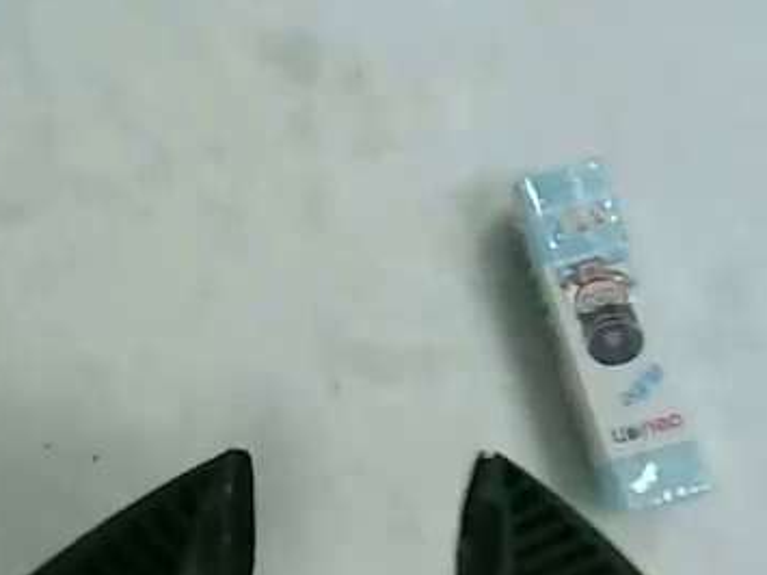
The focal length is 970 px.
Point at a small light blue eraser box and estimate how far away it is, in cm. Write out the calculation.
Location: (623, 390)
Edge pixels: (552, 171), (662, 502)
Size in pixels = √((662 − 552)² + (502 − 171)²) = 349 px
Physical size ≈ 5.9 cm
Distance = focal length × physical size ÷ size in pixels = 970 × 5.9 ÷ 349 = 16.4 cm
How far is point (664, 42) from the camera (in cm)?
18.8
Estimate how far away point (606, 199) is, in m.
0.17
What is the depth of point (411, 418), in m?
0.18
